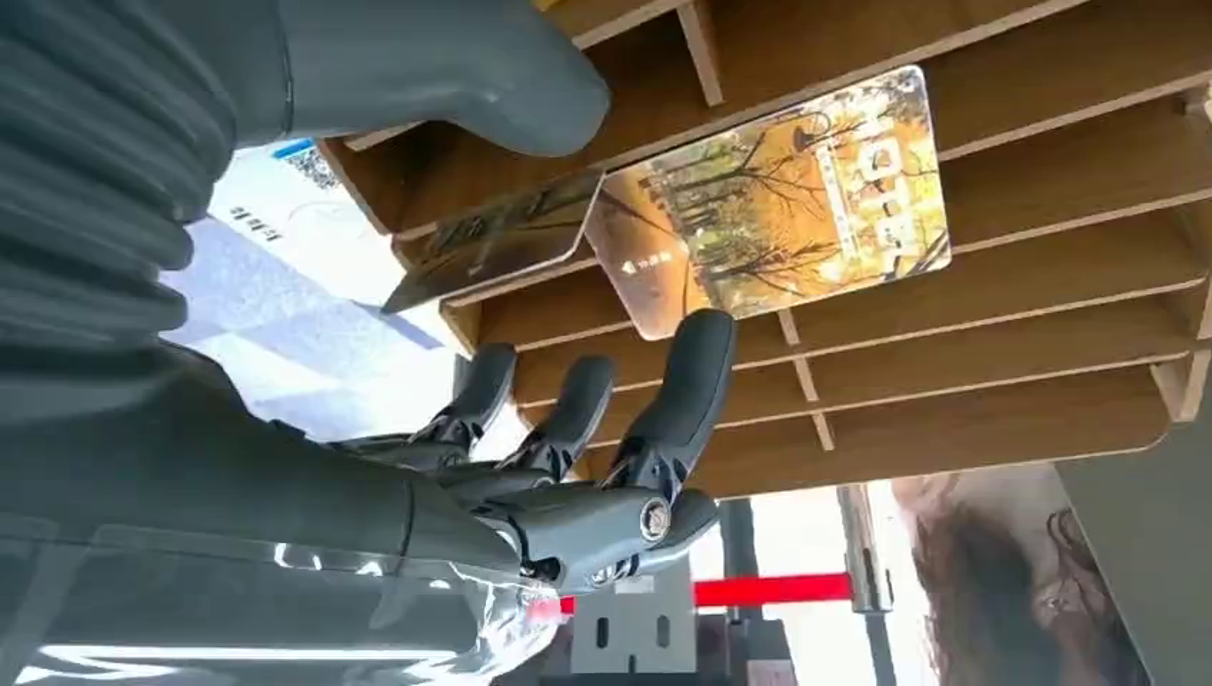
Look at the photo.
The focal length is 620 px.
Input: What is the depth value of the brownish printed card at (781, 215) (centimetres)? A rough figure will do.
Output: Approx. 16 centimetres
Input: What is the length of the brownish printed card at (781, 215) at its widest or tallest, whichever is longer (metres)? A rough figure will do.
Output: Approx. 0.09 metres
